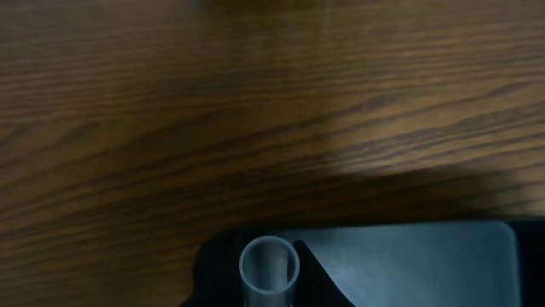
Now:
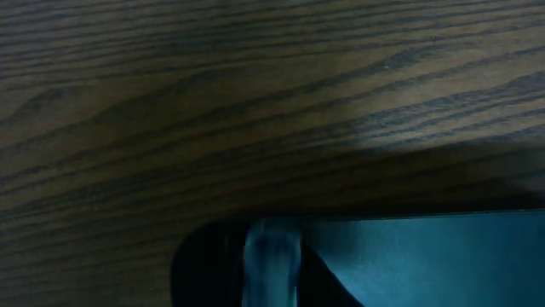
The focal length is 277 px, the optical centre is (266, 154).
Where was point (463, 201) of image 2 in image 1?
[426, 217]
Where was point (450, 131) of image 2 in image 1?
[414, 160]
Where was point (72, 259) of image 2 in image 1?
[100, 265]
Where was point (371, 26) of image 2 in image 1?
[351, 77]
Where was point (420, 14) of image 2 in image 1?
[388, 68]
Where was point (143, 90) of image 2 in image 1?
[167, 124]
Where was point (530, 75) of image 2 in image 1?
[473, 117]
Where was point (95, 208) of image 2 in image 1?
[122, 221]
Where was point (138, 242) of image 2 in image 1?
[157, 250]
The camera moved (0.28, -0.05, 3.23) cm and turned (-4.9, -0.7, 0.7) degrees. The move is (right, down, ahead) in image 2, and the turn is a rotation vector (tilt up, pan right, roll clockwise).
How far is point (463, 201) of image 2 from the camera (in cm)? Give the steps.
Match in image 1: (426, 217)
Lens distortion: small
Without the rotation = (426, 217) rotated by (4.9, 0.7, -0.7) degrees = (429, 191)
Parallax in x = 429 − 463 = -34 px
Pixels from centre = 429 − 266 = 163 px
Depth = (focal length × move right − pixels from centre × move ahead) / parallax = (277 × 0.28 − 163 × 3.23) / (-34) = (77.56 − 526.49) / (-34) = -448.93 / (-34) = 13.2 cm
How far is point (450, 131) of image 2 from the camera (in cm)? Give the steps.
Match in image 1: (414, 160)
Lens distortion: small
Without the rotation = (414, 160) rotated by (4.9, 0.7, -0.7) degrees = (419, 134)
Parallax in x = 419 − 450 = -31 px
Pixels from centre = 419 − 266 = 153 px
Depth = (focal length × move right − pixels from centre × move ahead) / parallax = (277 × 0.28 − 153 × 3.23) / (-31) = (77.56 − 494.19) / (-31) = -416.63 / (-31) = 13.4 cm
